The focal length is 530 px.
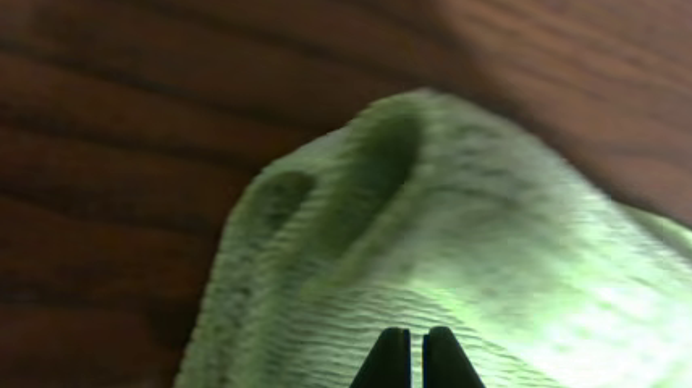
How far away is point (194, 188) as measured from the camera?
99 mm

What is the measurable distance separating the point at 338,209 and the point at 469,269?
4.0 centimetres

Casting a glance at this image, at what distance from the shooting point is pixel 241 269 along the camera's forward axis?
0.104 m

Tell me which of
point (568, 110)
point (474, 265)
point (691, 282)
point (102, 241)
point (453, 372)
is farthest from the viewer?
point (691, 282)

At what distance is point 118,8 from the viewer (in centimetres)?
8.8

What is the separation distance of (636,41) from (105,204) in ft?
0.553

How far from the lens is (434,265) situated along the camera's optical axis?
121 mm

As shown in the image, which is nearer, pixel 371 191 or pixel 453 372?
pixel 453 372

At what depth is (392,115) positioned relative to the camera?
0.346ft

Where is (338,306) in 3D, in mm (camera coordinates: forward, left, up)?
(112, 1, -23)

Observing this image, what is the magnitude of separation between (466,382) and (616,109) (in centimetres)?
13.6

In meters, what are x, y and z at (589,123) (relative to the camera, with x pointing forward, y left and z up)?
(0.160, -0.078, 0.023)

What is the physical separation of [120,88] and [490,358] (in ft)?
0.363

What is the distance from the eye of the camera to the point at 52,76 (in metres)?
0.085

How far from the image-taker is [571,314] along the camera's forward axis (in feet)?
0.501

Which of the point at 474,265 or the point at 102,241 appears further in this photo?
the point at 474,265

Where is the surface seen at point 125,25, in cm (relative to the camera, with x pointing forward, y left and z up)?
(8.9, 3.6, 2.8)

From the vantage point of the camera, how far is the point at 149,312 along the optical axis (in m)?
0.098

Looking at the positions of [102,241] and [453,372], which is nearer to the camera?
[453,372]

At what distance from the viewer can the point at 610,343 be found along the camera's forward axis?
167mm

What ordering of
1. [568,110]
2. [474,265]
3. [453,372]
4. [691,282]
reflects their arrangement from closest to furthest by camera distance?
[453,372] → [474,265] → [568,110] → [691,282]

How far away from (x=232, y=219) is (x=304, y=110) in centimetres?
2.6

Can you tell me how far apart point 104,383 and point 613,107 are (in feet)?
0.528
